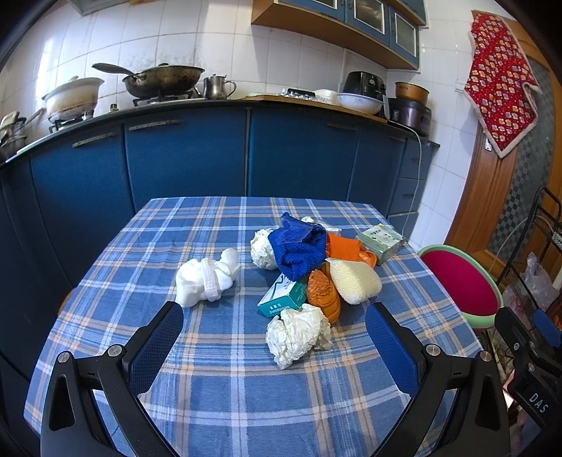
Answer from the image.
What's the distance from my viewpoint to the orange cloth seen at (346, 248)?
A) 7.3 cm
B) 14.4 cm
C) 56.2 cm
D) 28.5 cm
D)
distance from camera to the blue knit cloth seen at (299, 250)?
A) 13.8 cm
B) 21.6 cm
B)
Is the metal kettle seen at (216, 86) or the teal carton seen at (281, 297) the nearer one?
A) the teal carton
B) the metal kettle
A)
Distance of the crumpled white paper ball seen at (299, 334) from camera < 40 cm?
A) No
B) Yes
B)
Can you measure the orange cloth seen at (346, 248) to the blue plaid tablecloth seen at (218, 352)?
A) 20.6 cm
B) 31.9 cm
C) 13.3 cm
A)
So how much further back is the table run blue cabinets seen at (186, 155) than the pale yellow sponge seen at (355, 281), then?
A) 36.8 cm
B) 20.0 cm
A)
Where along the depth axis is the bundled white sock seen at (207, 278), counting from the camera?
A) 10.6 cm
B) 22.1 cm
B)
